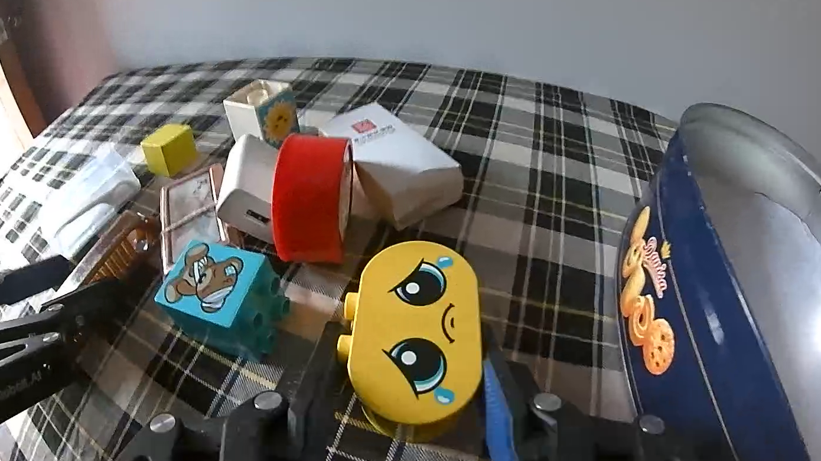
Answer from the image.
Judging by the image, how wide do you think the yellow face block near <411, 349> is? (Unit: millimeters) No need to be exact.
37 mm
I need to know which of the red roll and the yellow face block near <411, 349> is farther from the camera.
the red roll
What depth would a depth sensor at the camera report for the teal bear block near <221, 294>? (Unit: millimeters) No need to be exact.
113 mm
